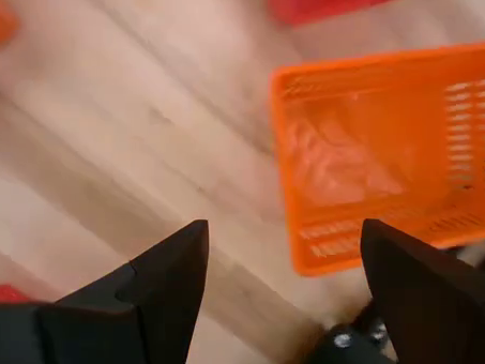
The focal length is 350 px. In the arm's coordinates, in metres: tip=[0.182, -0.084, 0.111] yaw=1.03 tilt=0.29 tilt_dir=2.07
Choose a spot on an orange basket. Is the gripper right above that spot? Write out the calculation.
Orange basket: pixel (404, 125)
Where the gripper would land: (238, 180)
Offset right in the image ≈ 0.124 m
Offset up in the image ≈ 0.040 m
Image right, in the arm's axes = (cos(yaw), sin(yaw)) = (cos(1.03), sin(1.03)) = (0.515, 0.857)
Image up, in the arm's axes = (-sin(yaw), cos(yaw)) = (-0.857, 0.515)
Move = offset right × image right + offset up × image up = 0.124 × (0.515, 0.857) + 0.040 × (-0.857, 0.515) = (0.030, 0.127) m
New position = tip + move = (0.182, -0.084) + (0.030, 0.127) = (0.212, 0.043) m
Distance to move = √(0.030² + 0.127²) = 0.130 m
Lined up (within 0.02 m)? 0.130 ≥ 0.02, so no
